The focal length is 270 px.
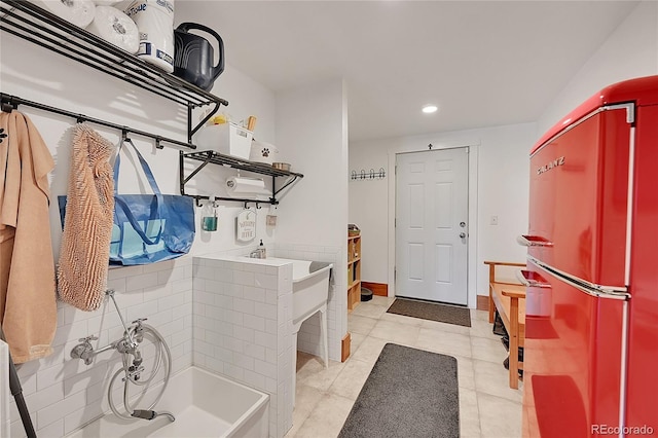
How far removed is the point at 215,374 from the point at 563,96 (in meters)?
3.28

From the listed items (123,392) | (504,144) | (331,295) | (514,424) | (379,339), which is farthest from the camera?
(504,144)

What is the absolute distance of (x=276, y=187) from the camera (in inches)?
91.7

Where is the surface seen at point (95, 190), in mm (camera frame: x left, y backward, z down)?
(899, -1051, -109)

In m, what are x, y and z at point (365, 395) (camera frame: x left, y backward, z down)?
(-0.24, -1.77, 1.14)

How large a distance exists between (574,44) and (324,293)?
2.24 m

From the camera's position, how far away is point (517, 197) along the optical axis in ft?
10.4

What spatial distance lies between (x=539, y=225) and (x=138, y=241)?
1701mm

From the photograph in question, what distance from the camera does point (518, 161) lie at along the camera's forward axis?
3164 millimetres

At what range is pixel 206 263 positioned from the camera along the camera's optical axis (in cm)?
161

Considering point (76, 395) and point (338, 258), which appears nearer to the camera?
point (76, 395)

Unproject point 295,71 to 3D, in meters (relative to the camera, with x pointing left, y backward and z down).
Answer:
(0.25, -2.02, -1.09)

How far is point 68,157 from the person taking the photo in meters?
1.12

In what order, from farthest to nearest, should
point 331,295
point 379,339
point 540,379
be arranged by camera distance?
point 379,339 > point 331,295 > point 540,379

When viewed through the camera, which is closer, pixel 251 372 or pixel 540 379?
pixel 540 379

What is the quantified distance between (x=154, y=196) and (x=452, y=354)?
2.44m

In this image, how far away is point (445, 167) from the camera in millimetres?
3504

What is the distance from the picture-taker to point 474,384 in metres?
1.89

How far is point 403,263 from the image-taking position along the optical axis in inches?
149

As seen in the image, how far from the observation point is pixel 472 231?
3.37 meters

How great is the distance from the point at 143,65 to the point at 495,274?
11.6ft

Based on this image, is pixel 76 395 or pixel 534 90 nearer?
pixel 76 395

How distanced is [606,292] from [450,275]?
9.95ft
